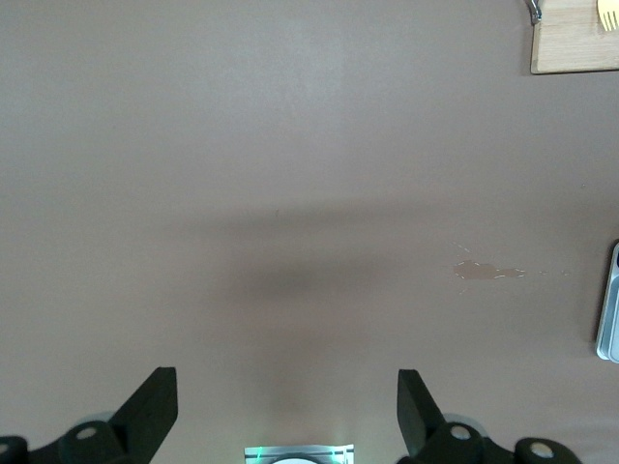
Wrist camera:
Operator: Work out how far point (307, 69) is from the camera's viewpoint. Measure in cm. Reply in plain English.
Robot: Point (307, 69) is at a depth of 49.3 centimeters.
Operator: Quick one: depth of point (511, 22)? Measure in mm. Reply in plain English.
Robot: The camera sees point (511, 22) at a depth of 479 millimeters.
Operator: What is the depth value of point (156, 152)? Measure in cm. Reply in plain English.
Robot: Looking through the camera, point (156, 152) is about 52.3 centimeters away.
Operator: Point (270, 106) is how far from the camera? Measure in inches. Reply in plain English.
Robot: The distance between the lens and point (270, 106) is 20.0 inches.
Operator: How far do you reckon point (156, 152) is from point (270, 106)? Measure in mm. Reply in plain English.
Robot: The distance of point (156, 152) from point (270, 106) is about 172 millimeters.
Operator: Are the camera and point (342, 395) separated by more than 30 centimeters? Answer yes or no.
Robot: yes
